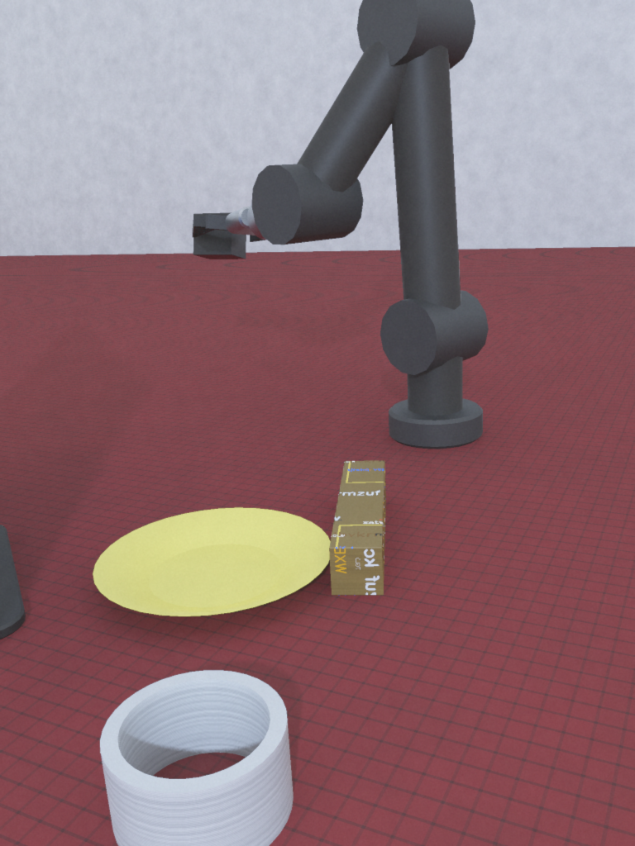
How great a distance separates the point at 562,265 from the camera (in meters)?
2.596

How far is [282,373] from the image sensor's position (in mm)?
1342

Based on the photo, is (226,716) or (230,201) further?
(230,201)

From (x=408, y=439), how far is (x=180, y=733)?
547mm

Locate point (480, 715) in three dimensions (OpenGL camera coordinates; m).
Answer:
(0.096, -0.173, -0.467)

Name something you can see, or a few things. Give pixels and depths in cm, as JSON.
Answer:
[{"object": "plate", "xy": [212, 562], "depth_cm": 66.9}]

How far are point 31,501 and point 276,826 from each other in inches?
21.45

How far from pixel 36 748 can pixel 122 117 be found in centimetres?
394.7

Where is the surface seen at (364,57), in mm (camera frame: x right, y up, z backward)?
(50, 393, -851)

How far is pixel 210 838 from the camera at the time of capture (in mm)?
364

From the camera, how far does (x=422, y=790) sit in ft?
1.354

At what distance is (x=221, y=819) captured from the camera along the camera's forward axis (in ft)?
1.189

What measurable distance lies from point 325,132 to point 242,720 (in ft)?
2.114

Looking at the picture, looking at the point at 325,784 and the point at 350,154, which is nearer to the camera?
the point at 325,784

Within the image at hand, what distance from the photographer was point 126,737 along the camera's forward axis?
1.342 ft

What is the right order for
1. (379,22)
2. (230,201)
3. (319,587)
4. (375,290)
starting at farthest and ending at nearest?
(230,201) > (375,290) > (379,22) > (319,587)

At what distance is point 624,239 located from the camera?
307.1 cm

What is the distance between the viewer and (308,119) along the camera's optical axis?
3.502 m
